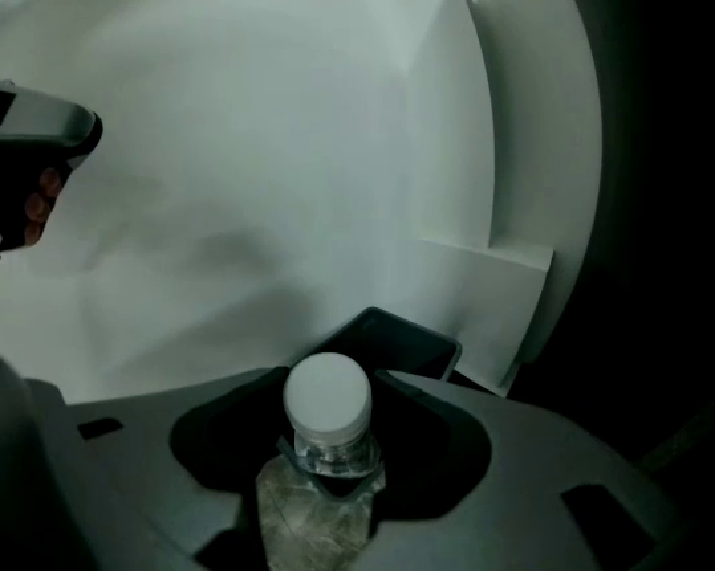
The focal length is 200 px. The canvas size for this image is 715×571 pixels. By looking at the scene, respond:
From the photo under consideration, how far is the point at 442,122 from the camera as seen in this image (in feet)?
0.867

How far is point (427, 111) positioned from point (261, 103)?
26.5cm

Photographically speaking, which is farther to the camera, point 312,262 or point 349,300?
point 349,300

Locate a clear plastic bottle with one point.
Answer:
[330, 410]

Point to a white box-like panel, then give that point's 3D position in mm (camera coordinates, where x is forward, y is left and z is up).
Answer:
(492, 300), at (323, -237, -27)

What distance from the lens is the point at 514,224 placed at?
1.053ft

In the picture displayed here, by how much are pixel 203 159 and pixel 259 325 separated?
0.746ft

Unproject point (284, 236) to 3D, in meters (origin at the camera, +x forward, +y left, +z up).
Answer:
(0.251, 0.097, 0.066)

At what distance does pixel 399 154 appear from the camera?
1.037 feet

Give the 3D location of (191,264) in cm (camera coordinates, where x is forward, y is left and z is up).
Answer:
(18.7, 19.3, 2.4)

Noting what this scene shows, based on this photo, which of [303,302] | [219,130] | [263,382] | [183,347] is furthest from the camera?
[303,302]

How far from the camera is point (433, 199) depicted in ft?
1.133

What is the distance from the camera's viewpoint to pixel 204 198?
175 millimetres

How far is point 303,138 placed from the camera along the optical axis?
22.0cm

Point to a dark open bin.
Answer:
(397, 338)

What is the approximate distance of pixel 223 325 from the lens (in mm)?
230

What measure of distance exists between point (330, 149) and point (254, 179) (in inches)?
4.67

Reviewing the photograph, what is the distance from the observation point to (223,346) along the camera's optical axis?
0.237 m

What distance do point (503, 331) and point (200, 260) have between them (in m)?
0.486

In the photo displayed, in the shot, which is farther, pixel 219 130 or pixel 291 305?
pixel 291 305
